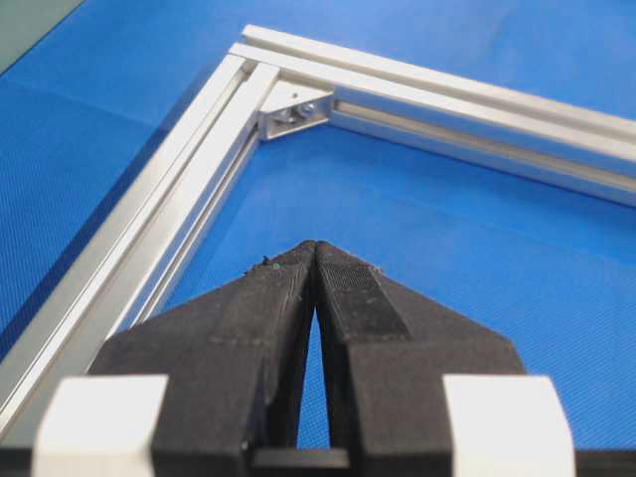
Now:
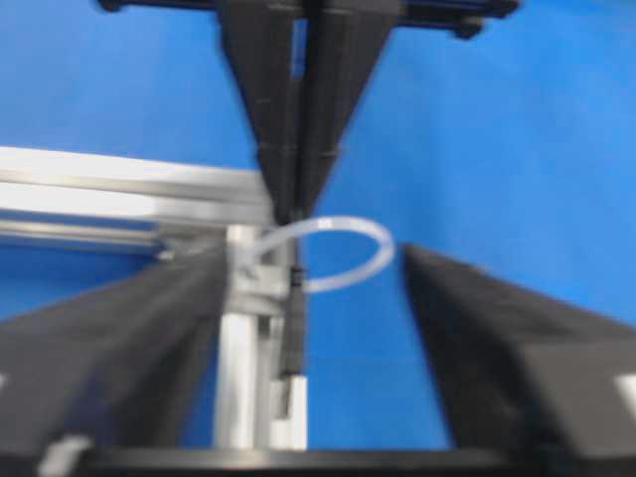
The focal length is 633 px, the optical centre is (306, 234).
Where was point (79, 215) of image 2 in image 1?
[627, 160]
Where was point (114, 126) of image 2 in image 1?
[611, 110]
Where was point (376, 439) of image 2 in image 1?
out of view
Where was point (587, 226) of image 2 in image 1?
out of view
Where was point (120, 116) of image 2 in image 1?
[615, 103]
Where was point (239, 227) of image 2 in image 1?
out of view
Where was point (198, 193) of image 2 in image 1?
out of view
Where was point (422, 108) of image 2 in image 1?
out of view
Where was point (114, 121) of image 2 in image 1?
[611, 106]
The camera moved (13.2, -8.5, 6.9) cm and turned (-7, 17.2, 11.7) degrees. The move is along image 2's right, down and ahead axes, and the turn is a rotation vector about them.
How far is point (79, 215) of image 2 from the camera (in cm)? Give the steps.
Match in image 1: (627, 160)
Lens distortion: small
Without the rotation = (627, 160) rotated by (7, -17.2, -11.7) degrees = (393, 49)
Shift in x = 393 - 79 = 314 px
Pixels from centre = 393 - 306 = 87 px
Depth = (focal length * move right - pixels from centre * move ahead) / shift = (633 * 13.2 - 87 * 6.9) / 314 = (8355.6 - 600.3) / 314 = 7755.3 / 314 = 24.7 cm
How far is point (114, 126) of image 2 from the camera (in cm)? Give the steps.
Match in image 1: (611, 110)
Lens distortion: small
Without the rotation = (611, 110) rotated by (7, -17.2, -11.7) degrees = (372, 3)
Shift in x = 372 - 114 = 258 px
Pixels from centre = 372 - 306 = 66 px
Depth = (focal length * move right - pixels from centre * move ahead) / shift = (633 * 13.2 - 66 * 6.9) / 258 = (8355.6 - 455.4) / 258 = 7900.2 / 258 = 30.6 cm
